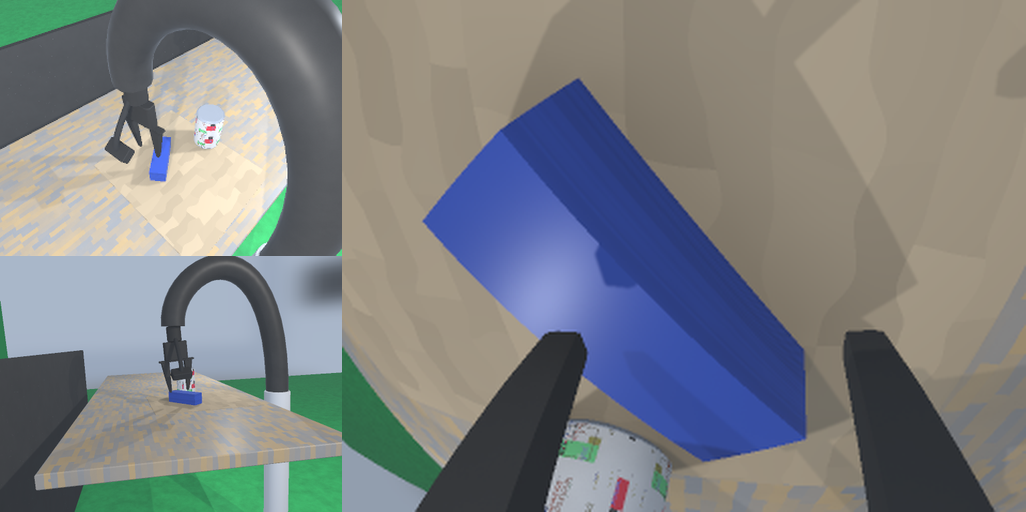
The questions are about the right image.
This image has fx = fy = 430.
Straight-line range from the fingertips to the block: 23mm.
